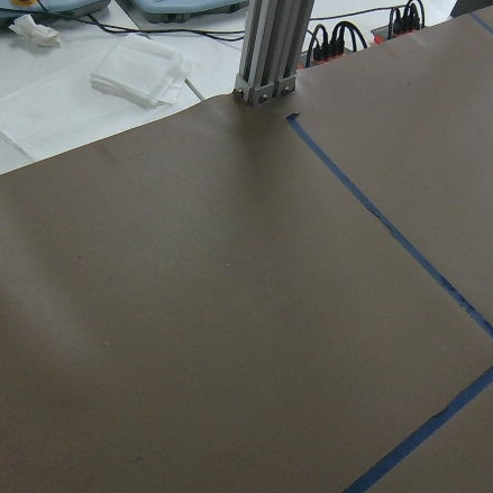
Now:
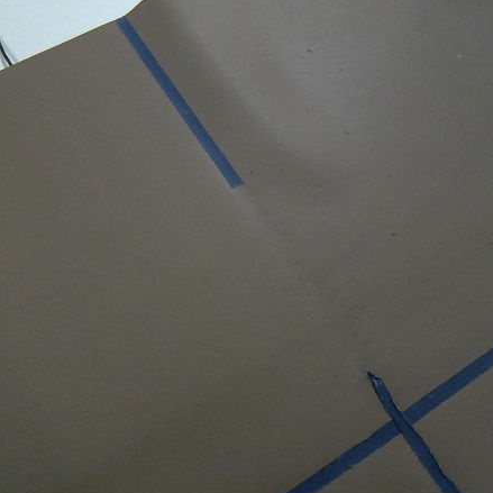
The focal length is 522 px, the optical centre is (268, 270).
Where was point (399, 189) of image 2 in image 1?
[150, 405]
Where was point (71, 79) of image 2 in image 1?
out of view
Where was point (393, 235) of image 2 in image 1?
[138, 458]
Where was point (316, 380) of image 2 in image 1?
out of view
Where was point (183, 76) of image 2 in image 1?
out of view
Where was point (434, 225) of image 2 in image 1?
[181, 445]
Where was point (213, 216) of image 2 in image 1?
out of view
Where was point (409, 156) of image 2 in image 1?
[166, 369]
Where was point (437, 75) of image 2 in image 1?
[204, 284]
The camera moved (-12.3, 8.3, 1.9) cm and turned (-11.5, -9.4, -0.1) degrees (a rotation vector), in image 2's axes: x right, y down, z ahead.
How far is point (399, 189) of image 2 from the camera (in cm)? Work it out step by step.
Same point in image 1: (150, 405)
Lens distortion: small
Corrected for the turn = (150, 405) rotated by (11.5, 9.4, 0.1) degrees = (240, 295)
Shift in x = 240 - 399 = -159 px
Pixels from centre = 240 - 268 = -28 px
Depth = (focal length * move right - pixels from centre * move ahead) / shift = (522 * (-12.3) - (-28) * 1.9) / (-159) = (-6420.6 - (-53.2)) / (-159) = -6367.4 / (-159) = 40.0 cm
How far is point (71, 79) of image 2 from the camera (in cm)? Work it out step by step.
Same point in image 1: out of view, so can't triangulate
Depth ≈ 43.0 cm
